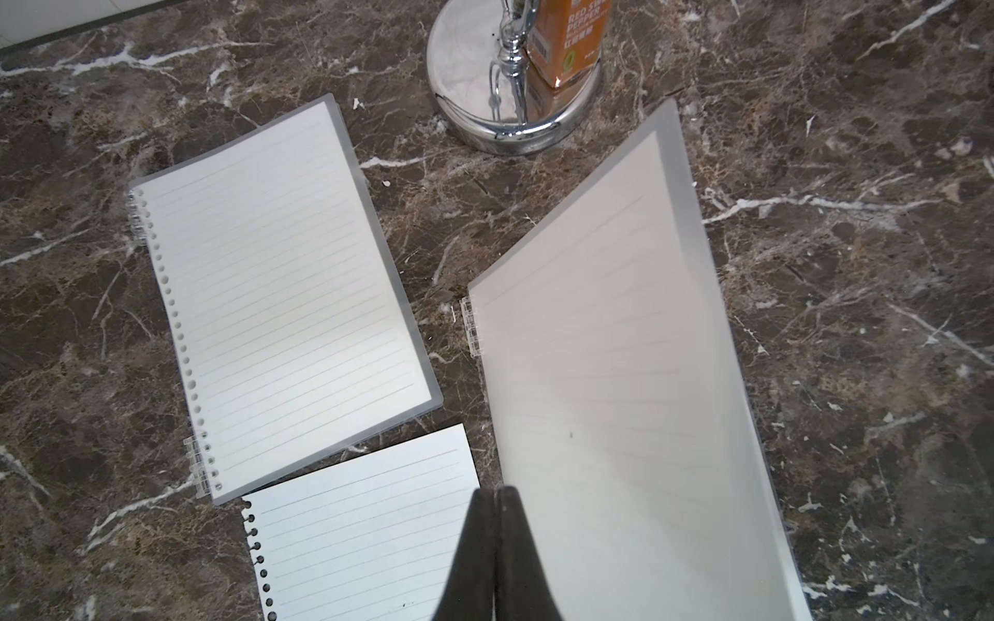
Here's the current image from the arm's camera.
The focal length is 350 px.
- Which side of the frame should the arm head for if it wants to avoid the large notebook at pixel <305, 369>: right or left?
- Right.
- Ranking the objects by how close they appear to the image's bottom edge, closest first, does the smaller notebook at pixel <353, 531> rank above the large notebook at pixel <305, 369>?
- Yes.
